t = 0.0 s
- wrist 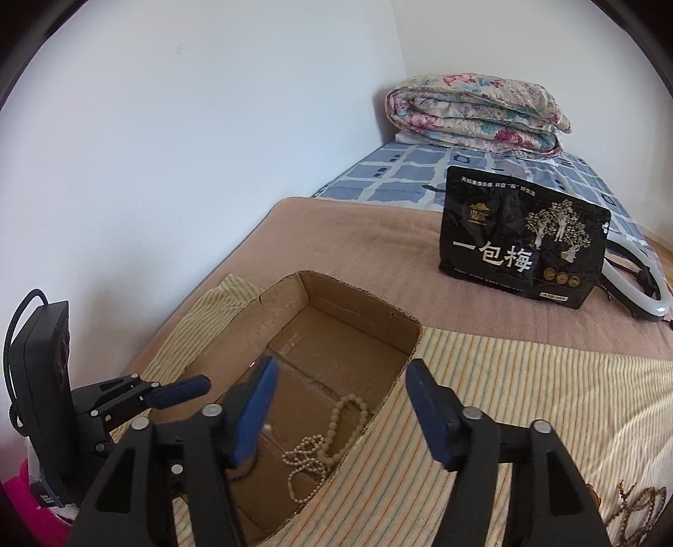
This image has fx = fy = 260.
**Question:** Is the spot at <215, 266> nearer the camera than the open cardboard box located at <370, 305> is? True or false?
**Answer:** false

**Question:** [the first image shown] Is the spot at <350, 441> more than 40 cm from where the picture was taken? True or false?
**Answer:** false

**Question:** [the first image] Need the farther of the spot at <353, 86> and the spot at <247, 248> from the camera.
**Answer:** The spot at <353, 86> is the more distant one.

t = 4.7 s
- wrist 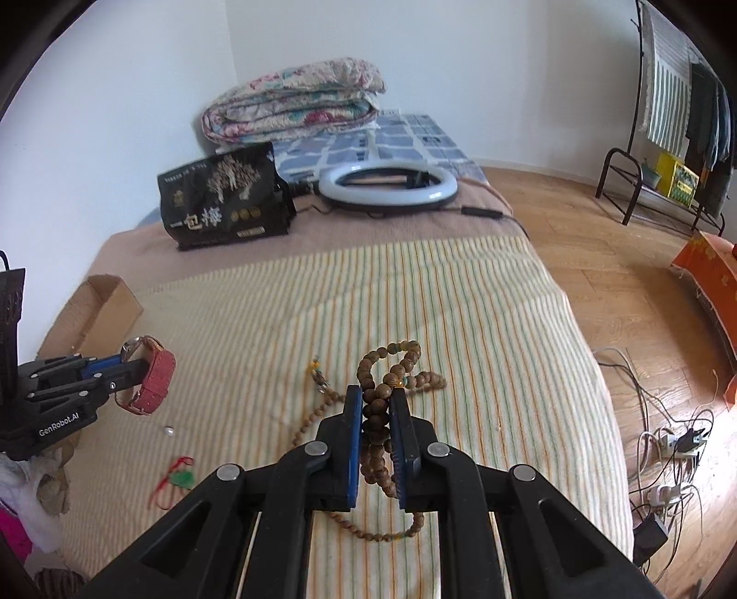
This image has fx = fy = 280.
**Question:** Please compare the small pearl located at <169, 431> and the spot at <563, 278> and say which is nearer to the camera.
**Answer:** The small pearl located at <169, 431> is nearer the lens.

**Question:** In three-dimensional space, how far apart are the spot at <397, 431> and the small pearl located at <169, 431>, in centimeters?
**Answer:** 25.0 cm or so.

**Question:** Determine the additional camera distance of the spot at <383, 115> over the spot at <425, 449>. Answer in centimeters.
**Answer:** By about 110.4 cm.

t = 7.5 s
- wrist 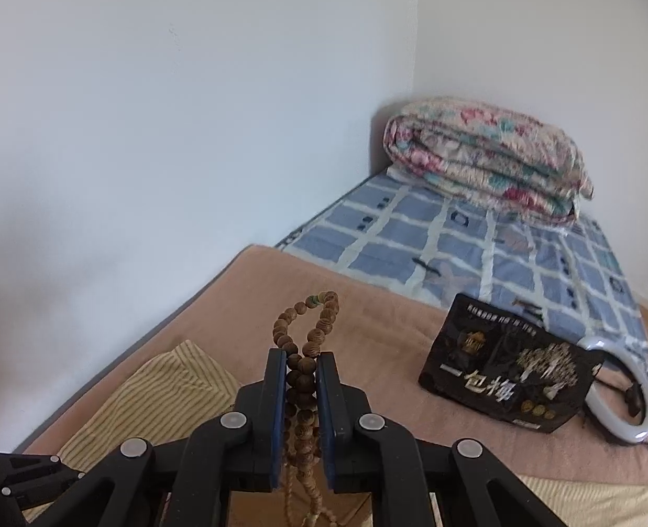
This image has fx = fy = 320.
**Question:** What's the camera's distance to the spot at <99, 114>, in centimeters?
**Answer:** Approximately 27.2 cm.

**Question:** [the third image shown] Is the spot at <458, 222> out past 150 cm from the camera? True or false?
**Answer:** false

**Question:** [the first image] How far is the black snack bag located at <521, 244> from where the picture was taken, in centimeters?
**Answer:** Roughly 26.0 cm.

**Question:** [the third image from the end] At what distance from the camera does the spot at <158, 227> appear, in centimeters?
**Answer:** It's roughly 34.6 cm from the lens.

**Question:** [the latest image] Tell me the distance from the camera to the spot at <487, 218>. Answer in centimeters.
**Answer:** 92.1 cm.

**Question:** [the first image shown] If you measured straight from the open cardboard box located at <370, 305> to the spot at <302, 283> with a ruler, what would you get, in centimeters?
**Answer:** It comes to 9.5 cm.

